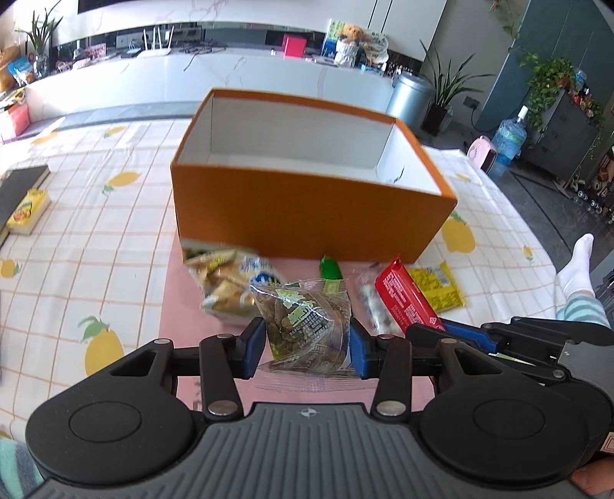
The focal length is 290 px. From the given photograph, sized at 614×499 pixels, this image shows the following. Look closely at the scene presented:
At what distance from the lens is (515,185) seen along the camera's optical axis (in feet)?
5.731

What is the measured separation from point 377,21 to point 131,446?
2089 millimetres

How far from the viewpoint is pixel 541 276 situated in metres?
0.424

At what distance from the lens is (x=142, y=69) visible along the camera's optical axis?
115.4 centimetres

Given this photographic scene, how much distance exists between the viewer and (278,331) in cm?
14.3

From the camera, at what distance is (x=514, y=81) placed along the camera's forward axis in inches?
64.97

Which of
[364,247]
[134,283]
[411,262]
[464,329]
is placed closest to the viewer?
[464,329]

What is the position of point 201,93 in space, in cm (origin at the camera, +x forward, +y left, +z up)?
(138.3, 62.7, 95.0)

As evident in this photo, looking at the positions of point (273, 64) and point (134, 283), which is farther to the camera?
point (273, 64)

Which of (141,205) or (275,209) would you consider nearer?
(275,209)

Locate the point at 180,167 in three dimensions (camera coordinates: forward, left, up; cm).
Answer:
(21.4, 10.8, 7.4)

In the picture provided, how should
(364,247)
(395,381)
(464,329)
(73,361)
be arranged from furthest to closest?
1. (364,247)
2. (73,361)
3. (464,329)
4. (395,381)

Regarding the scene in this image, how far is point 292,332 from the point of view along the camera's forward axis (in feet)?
0.465

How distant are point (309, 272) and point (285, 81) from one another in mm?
1529

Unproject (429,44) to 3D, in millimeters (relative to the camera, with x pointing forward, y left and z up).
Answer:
(1474, -852, 1499)

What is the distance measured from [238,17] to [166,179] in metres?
1.605

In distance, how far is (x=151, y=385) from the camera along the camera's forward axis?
6.3 cm

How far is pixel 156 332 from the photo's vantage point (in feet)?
0.771

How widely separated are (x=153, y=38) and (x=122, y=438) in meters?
1.966

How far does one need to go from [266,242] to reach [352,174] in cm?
23.4

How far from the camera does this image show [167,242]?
30.1 cm

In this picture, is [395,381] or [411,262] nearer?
[395,381]

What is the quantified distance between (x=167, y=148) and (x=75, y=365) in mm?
360
